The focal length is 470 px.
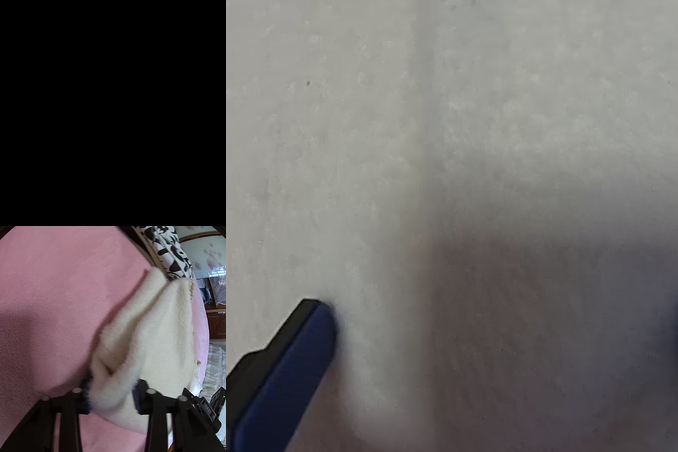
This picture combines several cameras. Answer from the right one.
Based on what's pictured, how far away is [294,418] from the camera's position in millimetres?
97

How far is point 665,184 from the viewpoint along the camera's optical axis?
0.104 metres

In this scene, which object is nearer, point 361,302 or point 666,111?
point 666,111

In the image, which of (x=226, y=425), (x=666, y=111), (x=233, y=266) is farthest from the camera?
(x=233, y=266)

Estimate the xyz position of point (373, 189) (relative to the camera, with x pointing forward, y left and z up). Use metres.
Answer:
(0.131, 0.023, 0.010)

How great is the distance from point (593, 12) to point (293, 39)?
0.330 feet

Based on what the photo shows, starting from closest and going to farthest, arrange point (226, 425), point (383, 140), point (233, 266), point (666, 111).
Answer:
point (226, 425)
point (666, 111)
point (383, 140)
point (233, 266)

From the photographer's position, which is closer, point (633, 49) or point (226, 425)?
point (226, 425)

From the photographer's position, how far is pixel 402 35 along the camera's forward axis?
0.130 m

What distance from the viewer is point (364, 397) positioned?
133 millimetres

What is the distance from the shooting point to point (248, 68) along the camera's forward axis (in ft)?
0.499

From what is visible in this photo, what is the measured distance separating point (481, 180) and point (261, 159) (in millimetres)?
78

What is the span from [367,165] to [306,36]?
0.177 feet

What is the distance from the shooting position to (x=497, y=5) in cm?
12.1

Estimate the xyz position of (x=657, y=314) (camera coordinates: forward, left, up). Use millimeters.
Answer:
(105, -50, -23)

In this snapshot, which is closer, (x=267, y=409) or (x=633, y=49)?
(x=267, y=409)

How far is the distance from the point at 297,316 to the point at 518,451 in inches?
2.74

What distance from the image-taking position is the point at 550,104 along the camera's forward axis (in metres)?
0.114

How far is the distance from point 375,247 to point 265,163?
0.171 ft

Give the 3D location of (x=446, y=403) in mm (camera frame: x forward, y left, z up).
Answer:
(124, 3, -50)

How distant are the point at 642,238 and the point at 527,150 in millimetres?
37

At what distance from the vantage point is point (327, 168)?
0.450 ft

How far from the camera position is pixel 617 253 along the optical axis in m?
0.108
